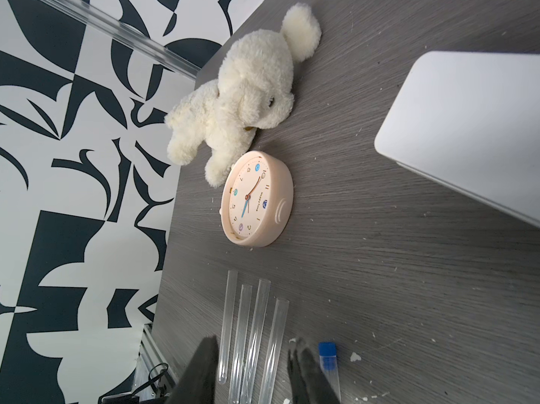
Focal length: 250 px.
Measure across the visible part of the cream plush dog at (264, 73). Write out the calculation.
Real span ≈ 27.9 cm
Opposite edges: (180, 165), (316, 19)
Apparent span = √((316 − 180)² + (165 − 19)²) = 200 px
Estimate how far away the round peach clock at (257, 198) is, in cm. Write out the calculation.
Real span ≈ 11.3 cm
Opposite edges: (247, 245), (267, 154)
Apparent span = √((267 − 247)² + (245 − 154)²) = 93 px
Depth = focal length × real span ÷ apparent span = 250 × 11.3 ÷ 93 = 30.4 cm
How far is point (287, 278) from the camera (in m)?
0.311
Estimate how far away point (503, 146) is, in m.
0.130
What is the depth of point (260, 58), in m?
0.294
